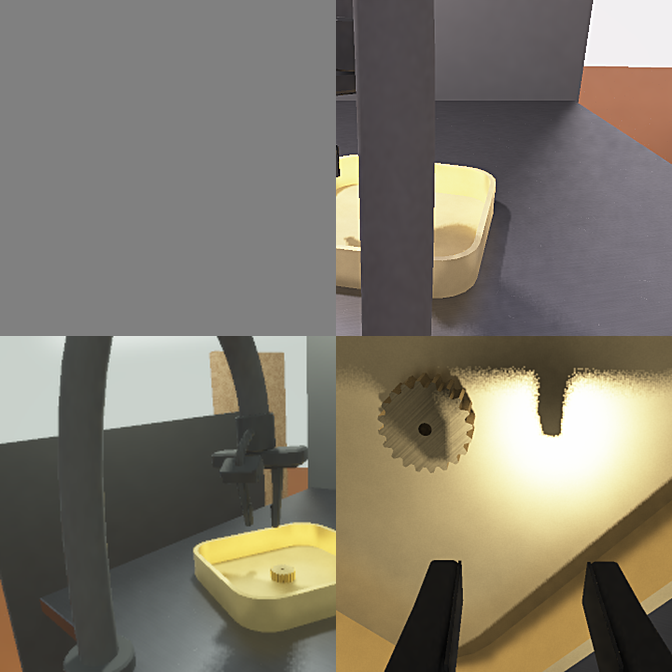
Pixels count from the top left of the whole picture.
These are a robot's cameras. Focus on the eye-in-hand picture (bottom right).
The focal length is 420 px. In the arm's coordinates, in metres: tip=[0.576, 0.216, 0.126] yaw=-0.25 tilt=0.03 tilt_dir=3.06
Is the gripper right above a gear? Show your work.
Gear: at (433, 411)
Spot straight below the gripper: (519, 472)
Gap right in the picture ≈ -0.038 m
Gap up in the picture ≈ 0.036 m
Picture right, in the arm's axes = (cos(yaw), sin(yaw)) = (cos(-0.25), sin(-0.25)) = (0.969, -0.247)
Picture up, in the arm's axes = (-sin(yaw), cos(yaw)) = (0.247, 0.969)
Move = gap right × picture right + gap up × picture up = -0.038 × (0.969, -0.247) + 0.036 × (0.247, 0.969) = (-0.028, 0.044) m
Goal = tip + move = (0.576, 0.216) + (-0.028, 0.044) = (0.548, 0.260) m
Length of the move = √((-0.028)² + 0.044²) = 0.052 m
Lined up (within 0.02 m)? 0.052 ≥ 0.02, so no
